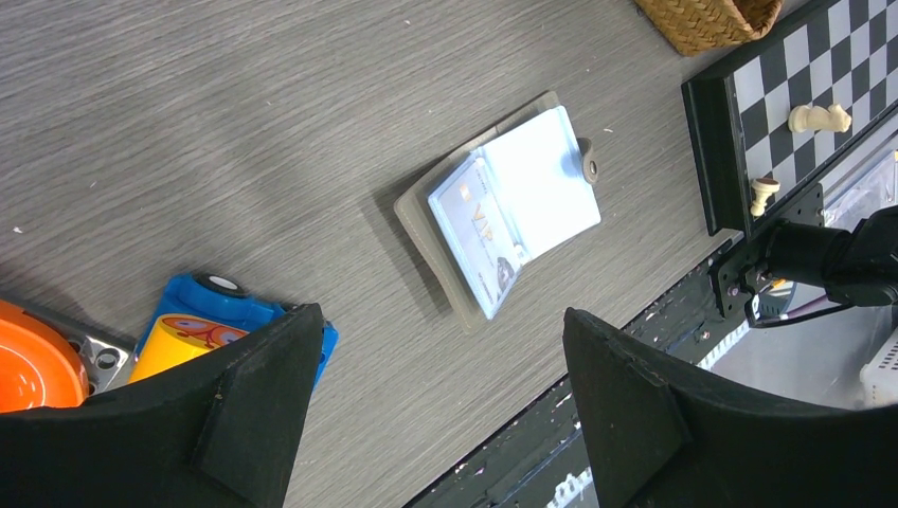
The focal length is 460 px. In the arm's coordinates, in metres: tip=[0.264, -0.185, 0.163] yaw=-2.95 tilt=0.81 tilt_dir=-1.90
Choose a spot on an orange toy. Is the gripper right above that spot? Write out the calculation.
Orange toy: pixel (41, 367)
Going straight down, the gripper lands at: (329, 244)
Offset right in the picture ≈ -0.136 m
Offset up in the picture ≈ -0.042 m
Picture right, in the arm's axes = (cos(yaw), sin(yaw)) = (cos(-2.95), sin(-2.95)) = (-0.982, -0.190)
Picture up, in the arm's axes = (-sin(yaw), cos(yaw)) = (0.190, -0.982)
Move = offset right × picture right + offset up × picture up = -0.136 × (-0.982, -0.190) + (-0.042) × (0.190, -0.982) = (0.126, 0.067) m
Goal = tip + move = (0.264, -0.185) + (0.126, 0.067) = (0.390, -0.118) m
Length of the move = √(0.126² + 0.067²) = 0.143 m
Lined up (within 0.02 m)? 0.143 ≥ 0.02, so no
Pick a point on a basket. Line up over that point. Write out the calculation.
Basket: pixel (702, 25)
Going straight down, the gripper lands at: (329, 244)
Offset right in the picture ≈ 0.277 m
Offset up in the picture ≈ 0.151 m
Picture right, in the arm's axes = (cos(yaw), sin(yaw)) = (cos(-2.95), sin(-2.95)) = (-0.982, -0.190)
Picture up, in the arm's axes = (-sin(yaw), cos(yaw)) = (0.190, -0.982)
Move = offset right × picture right + offset up × picture up = 0.277 × (-0.982, -0.190) + 0.151 × (0.190, -0.982) = (-0.243, -0.201) m
Goal = tip + move = (0.264, -0.185) + (-0.243, -0.201) = (0.021, -0.386) m
Length of the move = √((-0.243)² + (-0.201)²) = 0.315 m
Already lined up (within 0.02 m)? 0.315 ≥ 0.02, so no
